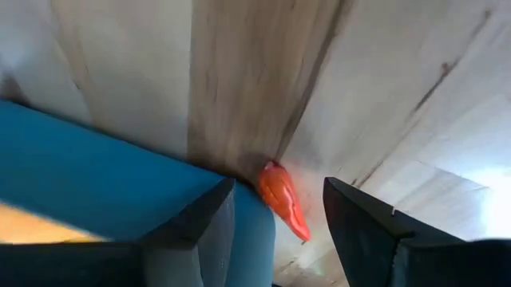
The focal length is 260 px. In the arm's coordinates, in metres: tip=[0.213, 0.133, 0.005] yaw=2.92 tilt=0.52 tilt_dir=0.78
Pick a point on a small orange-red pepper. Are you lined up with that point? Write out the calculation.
Small orange-red pepper: pixel (283, 198)
Spot straight below the gripper: (289, 173)
Offset right in the picture ≈ -0.001 m
Offset up in the picture ≈ -0.010 m
Picture right, in the arm's axes = (cos(yaw), sin(yaw)) = (cos(2.92), sin(2.92)) = (-0.976, 0.220)
Picture up, in the arm's axes = (-sin(yaw), cos(yaw)) = (-0.220, -0.976)
Move = offset right × picture right + offset up × picture up = -0.001 × (-0.976, 0.220) + (-0.010) × (-0.220, -0.976) = (0.003, 0.010) m
New position = tip + move = (0.213, 0.133) + (0.003, 0.010) = (0.216, 0.143) m
Length of the move = √(0.003² + 0.010²) = 0.010 m
Lined up (within 0.02 m)? 0.010 < 0.02, so yes
